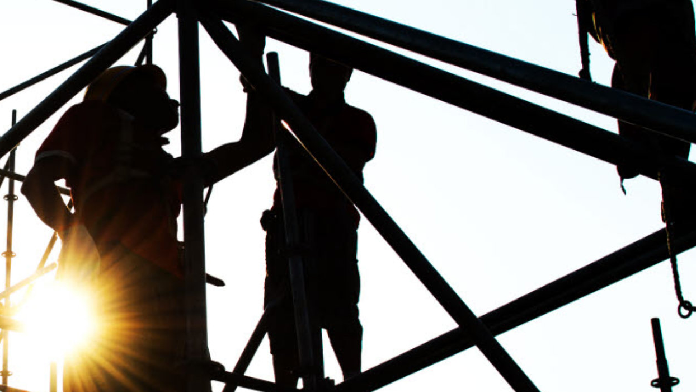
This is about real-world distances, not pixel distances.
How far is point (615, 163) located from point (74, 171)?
1.77m

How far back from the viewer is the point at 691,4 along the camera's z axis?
4435 mm

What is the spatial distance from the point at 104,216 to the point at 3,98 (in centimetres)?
427

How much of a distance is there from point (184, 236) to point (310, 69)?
110 inches

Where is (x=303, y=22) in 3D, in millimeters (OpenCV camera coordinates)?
(-123, -480, 3470)

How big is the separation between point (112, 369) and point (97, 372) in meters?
0.05

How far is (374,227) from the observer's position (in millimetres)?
3918

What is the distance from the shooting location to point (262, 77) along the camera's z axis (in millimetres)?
3781

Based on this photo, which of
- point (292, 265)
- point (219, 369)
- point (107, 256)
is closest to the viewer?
point (219, 369)

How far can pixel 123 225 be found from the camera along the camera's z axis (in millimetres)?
4072

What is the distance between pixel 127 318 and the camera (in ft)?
12.9

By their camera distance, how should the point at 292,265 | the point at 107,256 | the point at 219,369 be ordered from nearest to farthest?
the point at 219,369 < the point at 107,256 < the point at 292,265

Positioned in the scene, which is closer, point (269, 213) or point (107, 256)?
point (107, 256)

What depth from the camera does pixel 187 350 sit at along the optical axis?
3413 millimetres

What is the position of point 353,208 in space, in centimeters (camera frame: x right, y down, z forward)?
(3, 6, 603)

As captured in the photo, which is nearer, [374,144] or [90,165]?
[90,165]

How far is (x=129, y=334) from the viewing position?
3904 millimetres

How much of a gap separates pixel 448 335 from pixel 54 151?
1543mm

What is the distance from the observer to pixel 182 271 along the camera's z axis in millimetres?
4097

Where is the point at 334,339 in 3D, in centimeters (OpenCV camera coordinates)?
(-6, 65, 569)

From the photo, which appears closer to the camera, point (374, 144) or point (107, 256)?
point (107, 256)

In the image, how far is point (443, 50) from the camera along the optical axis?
118 inches

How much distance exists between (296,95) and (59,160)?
221 cm
